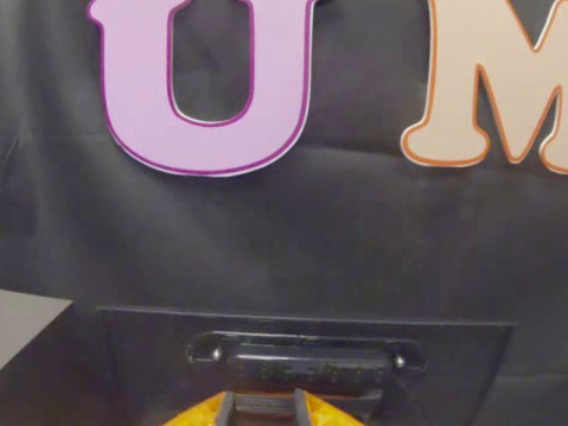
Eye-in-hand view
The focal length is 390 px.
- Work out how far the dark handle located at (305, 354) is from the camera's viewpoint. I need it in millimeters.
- around 275 millimeters
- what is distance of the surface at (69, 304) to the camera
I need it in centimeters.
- around 29.3 centimeters
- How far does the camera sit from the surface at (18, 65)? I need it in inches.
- around 17.1 inches
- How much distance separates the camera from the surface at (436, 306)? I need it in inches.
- around 19.2 inches
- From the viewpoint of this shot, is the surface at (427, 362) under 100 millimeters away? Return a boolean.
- false
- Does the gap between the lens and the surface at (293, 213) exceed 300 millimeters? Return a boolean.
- true
